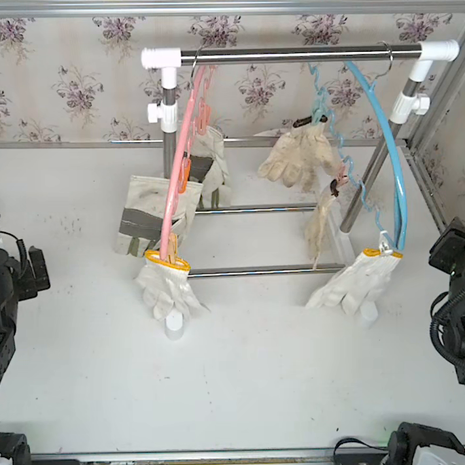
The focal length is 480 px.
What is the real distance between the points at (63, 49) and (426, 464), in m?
0.997
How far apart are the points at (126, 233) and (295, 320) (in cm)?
36.8
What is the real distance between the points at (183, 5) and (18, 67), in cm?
41.8
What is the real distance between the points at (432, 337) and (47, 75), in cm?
93.4
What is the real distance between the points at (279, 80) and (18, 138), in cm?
68.5
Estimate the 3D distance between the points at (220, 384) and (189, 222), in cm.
29.6
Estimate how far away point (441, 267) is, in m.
0.718
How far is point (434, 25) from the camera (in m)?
1.040
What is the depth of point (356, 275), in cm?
82.0
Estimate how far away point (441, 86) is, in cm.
113.4
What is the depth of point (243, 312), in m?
0.935
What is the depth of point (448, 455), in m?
0.632
